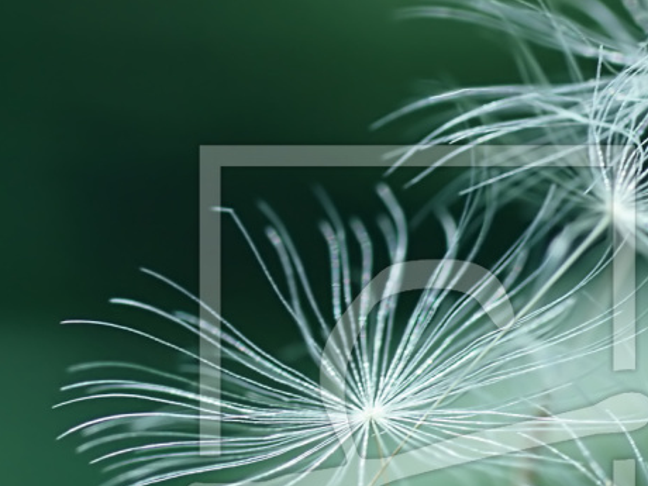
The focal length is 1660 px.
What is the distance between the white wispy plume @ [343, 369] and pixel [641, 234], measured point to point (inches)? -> roughly 0.4 in
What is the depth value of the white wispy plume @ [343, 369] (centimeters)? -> roughly 4.7 cm
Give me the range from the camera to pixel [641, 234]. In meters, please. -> roughly 0.044 m
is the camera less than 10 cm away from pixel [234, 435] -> yes
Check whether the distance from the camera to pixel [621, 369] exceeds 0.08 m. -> no
